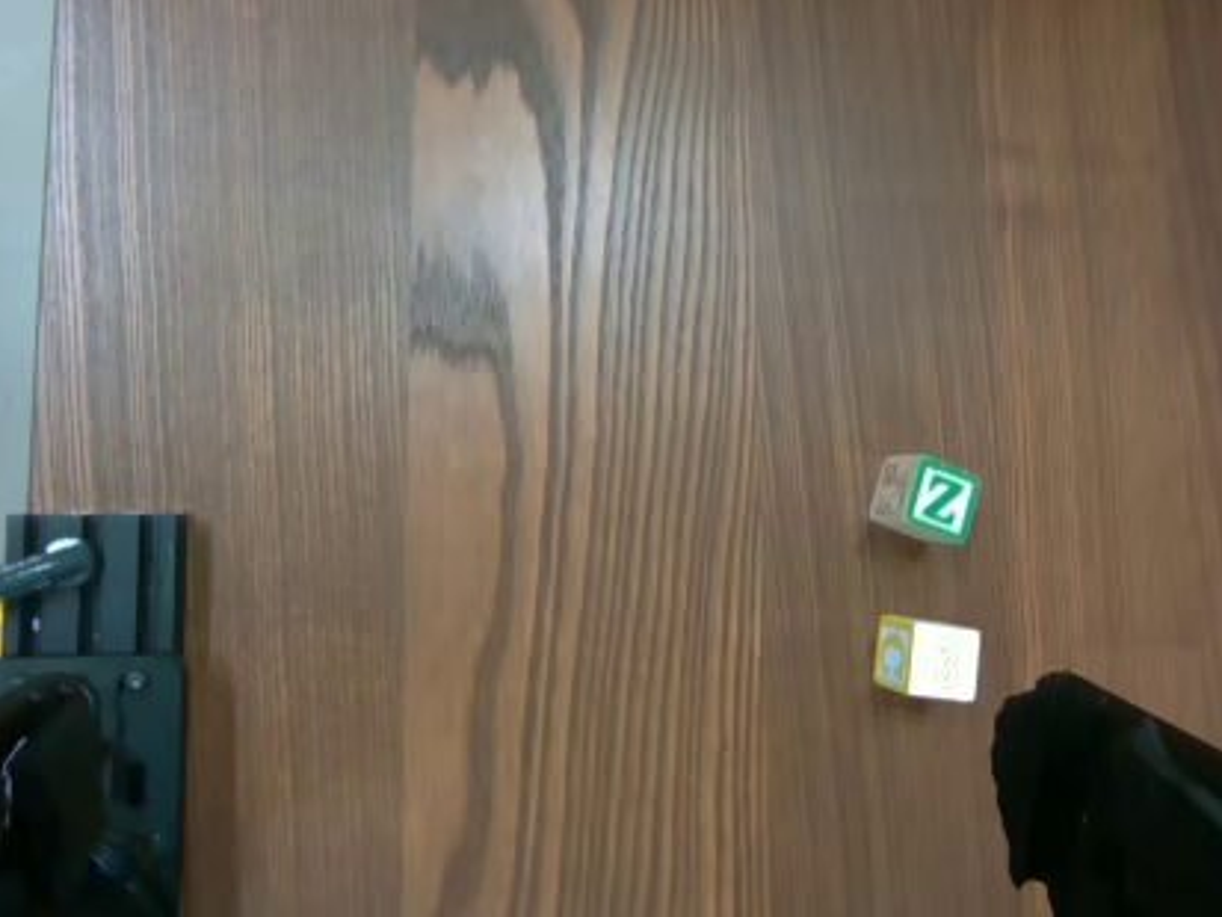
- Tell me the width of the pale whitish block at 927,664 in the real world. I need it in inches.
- 1.6 in
